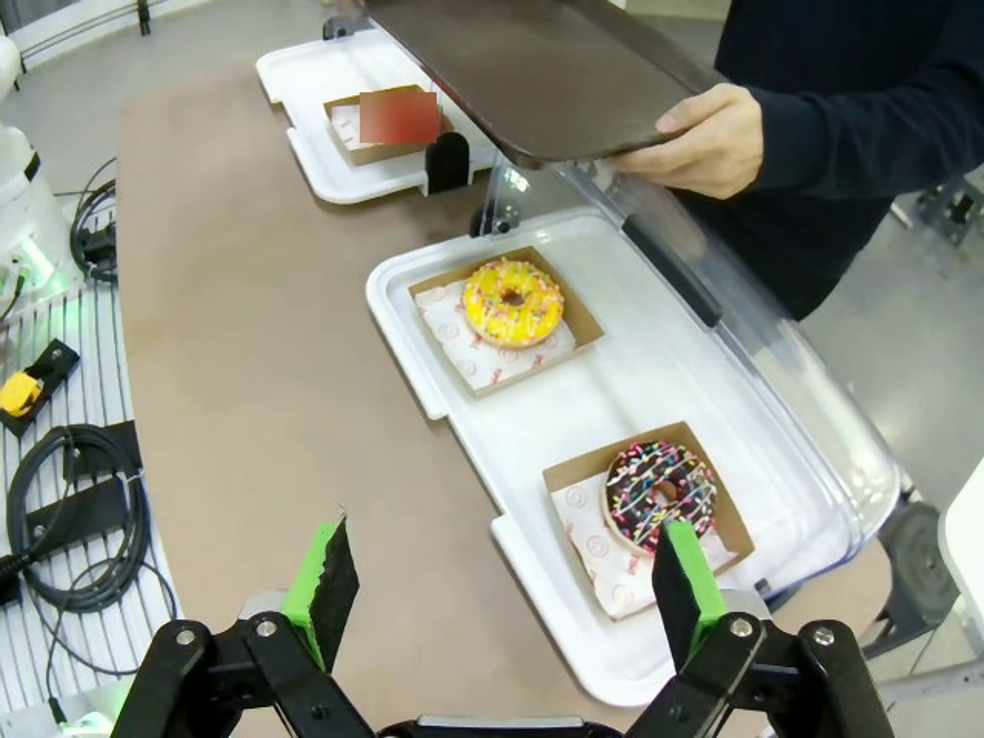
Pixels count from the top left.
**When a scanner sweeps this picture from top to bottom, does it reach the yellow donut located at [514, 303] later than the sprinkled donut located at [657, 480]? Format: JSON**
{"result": "no"}

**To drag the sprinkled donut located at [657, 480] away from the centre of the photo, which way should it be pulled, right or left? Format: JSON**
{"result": "right"}

